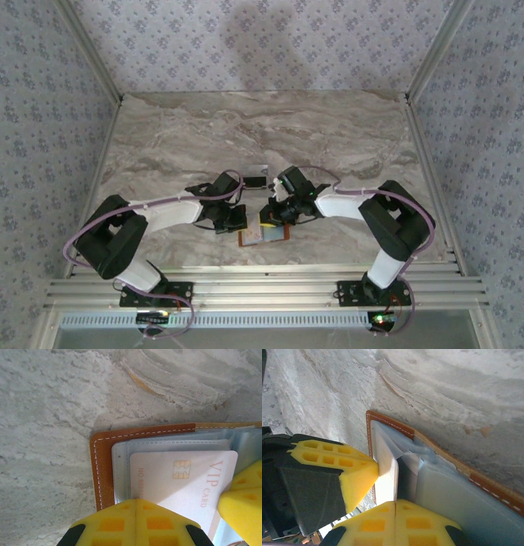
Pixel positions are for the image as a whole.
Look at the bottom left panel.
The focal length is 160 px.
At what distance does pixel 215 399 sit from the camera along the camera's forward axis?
10.0cm

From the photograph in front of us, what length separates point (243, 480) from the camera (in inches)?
3.57

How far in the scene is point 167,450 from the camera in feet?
0.262

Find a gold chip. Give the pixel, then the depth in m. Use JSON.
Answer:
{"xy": [181, 470], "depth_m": 0.084}

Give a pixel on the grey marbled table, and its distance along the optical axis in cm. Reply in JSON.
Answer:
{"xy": [49, 431], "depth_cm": 6.5}

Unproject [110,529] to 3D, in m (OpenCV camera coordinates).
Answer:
(-0.009, 0.031, 0.062)

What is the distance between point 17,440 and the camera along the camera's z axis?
0.201 ft

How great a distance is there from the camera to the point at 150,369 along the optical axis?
74 millimetres

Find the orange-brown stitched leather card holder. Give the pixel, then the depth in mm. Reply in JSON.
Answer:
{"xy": [102, 468], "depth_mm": 80}

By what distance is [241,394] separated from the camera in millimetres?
110

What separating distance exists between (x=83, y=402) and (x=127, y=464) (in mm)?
35

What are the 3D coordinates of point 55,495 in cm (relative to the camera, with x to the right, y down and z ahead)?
(-3.8, 2.3, 7.8)

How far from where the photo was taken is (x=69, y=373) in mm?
60

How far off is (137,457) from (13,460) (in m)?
0.052

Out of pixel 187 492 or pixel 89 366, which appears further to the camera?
pixel 187 492

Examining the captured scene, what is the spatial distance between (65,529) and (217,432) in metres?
0.098

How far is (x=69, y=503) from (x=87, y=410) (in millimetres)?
49

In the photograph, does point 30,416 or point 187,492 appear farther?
point 187,492

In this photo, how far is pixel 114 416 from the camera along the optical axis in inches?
2.97
